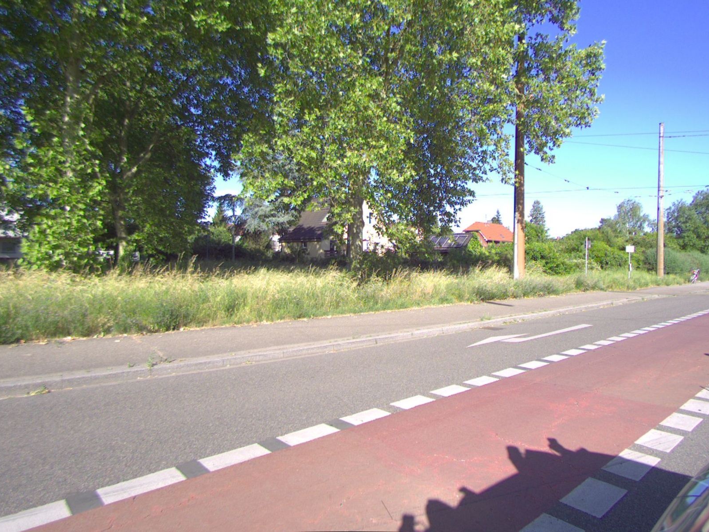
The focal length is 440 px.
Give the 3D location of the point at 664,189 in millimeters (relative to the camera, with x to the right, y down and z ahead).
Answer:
(20667, -4944, 29376)

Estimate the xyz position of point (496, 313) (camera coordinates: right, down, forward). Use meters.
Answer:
(3.78, 1.21, 11.73)

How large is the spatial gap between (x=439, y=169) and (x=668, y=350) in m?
11.7

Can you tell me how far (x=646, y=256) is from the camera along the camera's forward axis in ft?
113

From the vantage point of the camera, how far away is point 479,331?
379 inches

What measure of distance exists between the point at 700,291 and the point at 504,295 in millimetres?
14582

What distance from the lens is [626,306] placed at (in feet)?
49.3

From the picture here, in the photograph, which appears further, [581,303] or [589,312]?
[581,303]

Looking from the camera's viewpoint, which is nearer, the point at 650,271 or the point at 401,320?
the point at 401,320

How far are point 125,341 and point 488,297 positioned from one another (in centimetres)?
1125

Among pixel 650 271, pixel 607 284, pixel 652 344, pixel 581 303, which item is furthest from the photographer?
pixel 650 271

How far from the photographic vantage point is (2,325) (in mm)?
6962

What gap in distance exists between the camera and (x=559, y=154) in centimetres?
1629

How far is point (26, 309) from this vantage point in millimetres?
6907

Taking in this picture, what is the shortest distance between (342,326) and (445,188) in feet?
33.3

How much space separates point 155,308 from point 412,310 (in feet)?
20.9

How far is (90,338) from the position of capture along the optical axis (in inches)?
291

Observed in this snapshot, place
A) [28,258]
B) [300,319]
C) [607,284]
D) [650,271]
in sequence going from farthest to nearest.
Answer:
1. [650,271]
2. [607,284]
3. [28,258]
4. [300,319]

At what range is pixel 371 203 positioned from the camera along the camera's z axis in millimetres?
12005

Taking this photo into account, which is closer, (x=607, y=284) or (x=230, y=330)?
(x=230, y=330)

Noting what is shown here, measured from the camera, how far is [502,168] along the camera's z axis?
16406 mm

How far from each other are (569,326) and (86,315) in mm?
10189

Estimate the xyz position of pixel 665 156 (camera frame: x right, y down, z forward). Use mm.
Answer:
(20736, -7018, 29347)
